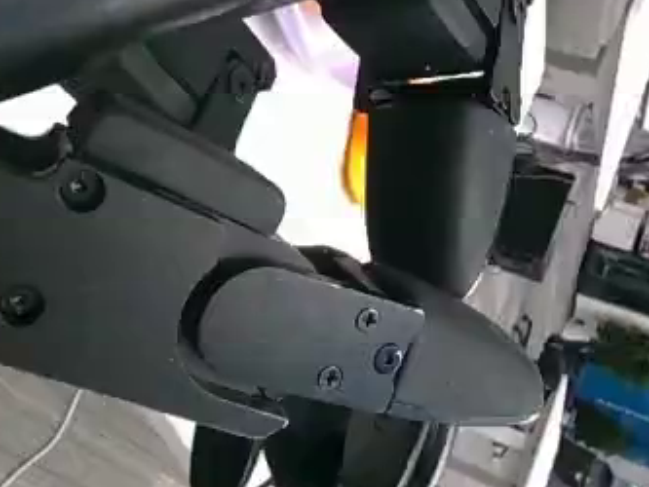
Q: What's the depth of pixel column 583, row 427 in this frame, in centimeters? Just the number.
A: 518.0
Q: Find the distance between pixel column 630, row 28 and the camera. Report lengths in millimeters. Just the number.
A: 1146
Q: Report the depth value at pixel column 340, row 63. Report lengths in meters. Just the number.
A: 0.363
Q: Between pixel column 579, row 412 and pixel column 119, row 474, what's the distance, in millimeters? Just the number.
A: 4086
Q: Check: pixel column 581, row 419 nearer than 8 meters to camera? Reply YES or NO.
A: YES.
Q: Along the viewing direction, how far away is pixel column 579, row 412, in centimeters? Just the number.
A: 518.8
